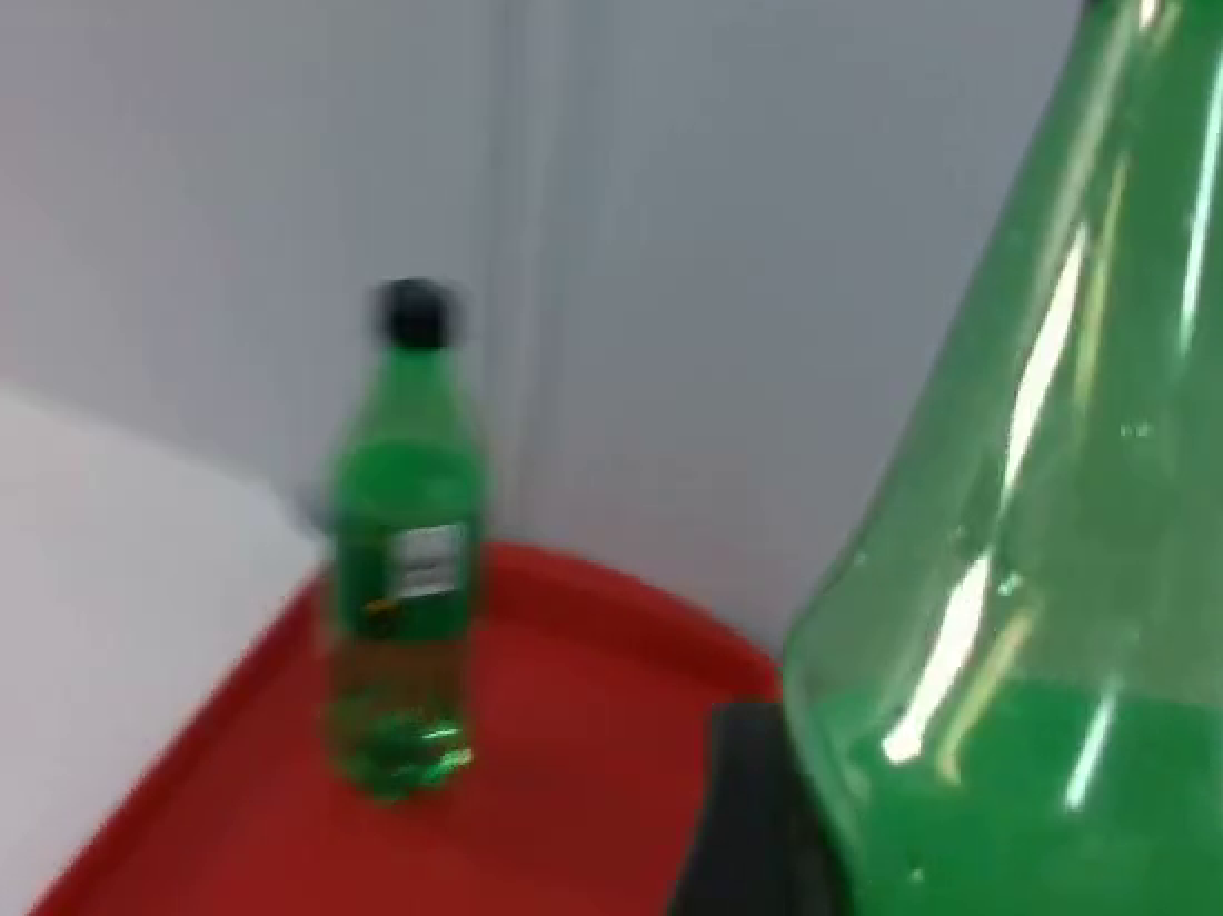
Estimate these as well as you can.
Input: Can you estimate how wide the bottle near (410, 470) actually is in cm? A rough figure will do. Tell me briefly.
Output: roughly 6 cm
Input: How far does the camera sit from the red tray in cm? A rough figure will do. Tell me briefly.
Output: About 69 cm.
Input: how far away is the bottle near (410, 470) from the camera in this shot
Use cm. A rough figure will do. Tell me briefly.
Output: 51 cm.
